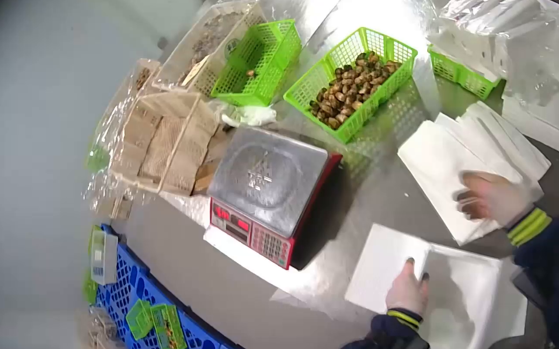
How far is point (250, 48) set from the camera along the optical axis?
98.0cm

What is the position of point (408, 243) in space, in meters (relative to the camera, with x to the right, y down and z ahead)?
(0.270, 0.145, 0.503)

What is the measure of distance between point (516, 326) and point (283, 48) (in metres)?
1.083

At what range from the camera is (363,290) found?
549mm

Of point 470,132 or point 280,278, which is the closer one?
point 470,132

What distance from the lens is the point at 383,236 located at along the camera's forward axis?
1.849 feet

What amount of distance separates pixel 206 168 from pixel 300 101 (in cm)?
39.8

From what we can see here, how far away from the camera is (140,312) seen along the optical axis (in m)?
1.591

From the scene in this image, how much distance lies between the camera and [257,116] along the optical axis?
0.845m

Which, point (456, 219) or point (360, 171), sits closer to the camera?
point (456, 219)

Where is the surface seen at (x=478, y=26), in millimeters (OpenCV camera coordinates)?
(453, -397, 450)

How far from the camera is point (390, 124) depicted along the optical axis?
67.4 cm

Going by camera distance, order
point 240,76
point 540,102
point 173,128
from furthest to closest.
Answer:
point 173,128, point 240,76, point 540,102

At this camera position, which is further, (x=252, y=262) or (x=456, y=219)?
(x=252, y=262)

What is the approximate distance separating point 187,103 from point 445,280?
919 mm

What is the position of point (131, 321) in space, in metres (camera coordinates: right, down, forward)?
(-1.208, 1.025, 1.588)

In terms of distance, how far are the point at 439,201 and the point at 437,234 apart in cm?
8.0

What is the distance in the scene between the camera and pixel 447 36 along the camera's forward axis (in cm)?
57.6

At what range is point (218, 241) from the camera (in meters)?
0.807

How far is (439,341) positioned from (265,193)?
0.524 m

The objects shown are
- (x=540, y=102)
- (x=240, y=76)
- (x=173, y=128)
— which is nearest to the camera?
(x=540, y=102)

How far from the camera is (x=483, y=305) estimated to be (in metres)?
0.358

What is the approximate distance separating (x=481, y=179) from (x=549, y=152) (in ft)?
1.302
